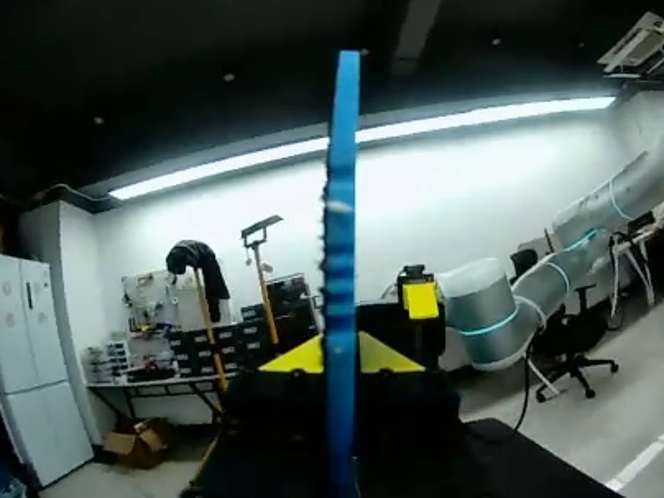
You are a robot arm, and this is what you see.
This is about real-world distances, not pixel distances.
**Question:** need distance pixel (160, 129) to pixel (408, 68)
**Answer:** 2.58 meters.

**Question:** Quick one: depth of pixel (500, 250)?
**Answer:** 3.03 meters.

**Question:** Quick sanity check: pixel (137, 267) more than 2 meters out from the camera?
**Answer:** Yes.

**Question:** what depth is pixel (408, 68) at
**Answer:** 3.04 meters.

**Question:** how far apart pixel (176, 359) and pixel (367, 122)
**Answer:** 2.66 meters.

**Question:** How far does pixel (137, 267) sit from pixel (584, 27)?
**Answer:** 5.86 meters.

